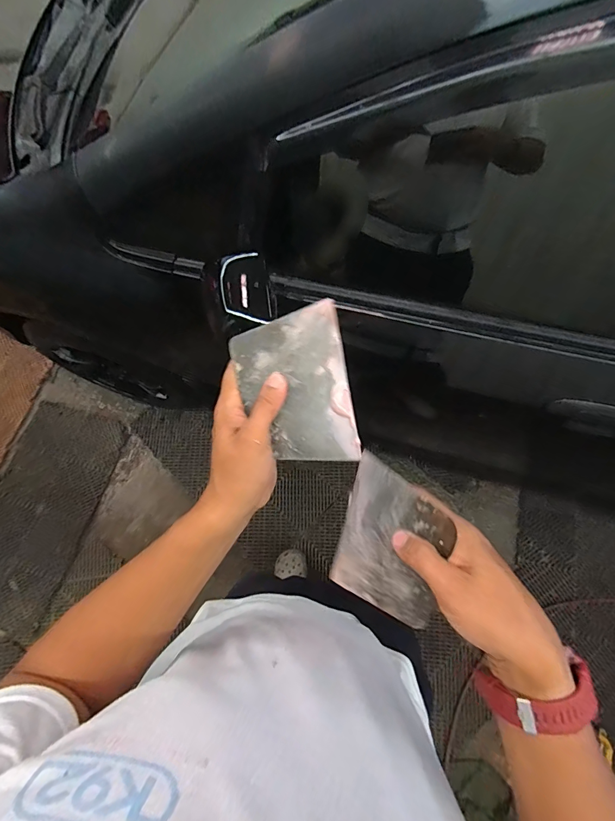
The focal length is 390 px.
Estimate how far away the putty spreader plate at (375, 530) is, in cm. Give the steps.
Endpoints: (364, 451), (422, 629)
Real size ≈ 16.7 cm
Size in pixels = sqrt((422 - 364)^2 + (629 - 451)^2) = 187 px
Distance from the camera = focal length * real size / size in pixels = 390 * 16.7 / 187 = 34.8 cm
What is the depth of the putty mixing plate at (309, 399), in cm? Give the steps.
Endpoints: (319, 300), (349, 462)
Real size ≈ 15.2 cm
Size in pixels = sqrt((349 - 319)^2 + (462 - 300)^2) = 165 px
Distance from the camera = focal length * real size / size in pixels = 390 * 15.2 / 165 = 35.9 cm
